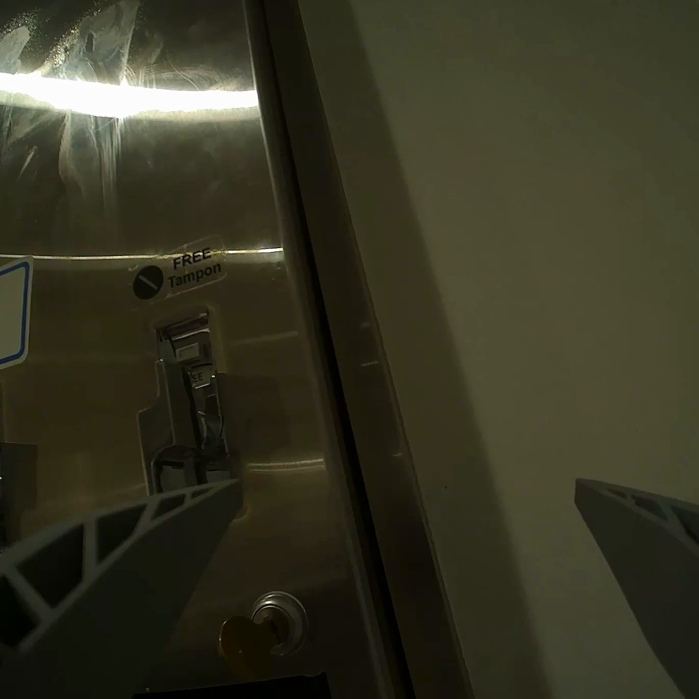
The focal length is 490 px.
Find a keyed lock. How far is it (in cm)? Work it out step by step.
Position in the image: (260, 636)
Edges: (225, 662), (304, 610)
Size in pixels = sqrt((304 - 225)**2 + (662 - 610)**2) = 95 px
Physical size ~ 3.2 cm
Depth = focal length * physical size / size in pixels = 490 * 3.2 / 95 = 16.5 cm
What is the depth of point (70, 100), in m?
0.263
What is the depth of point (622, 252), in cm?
24.6
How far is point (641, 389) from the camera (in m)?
0.228
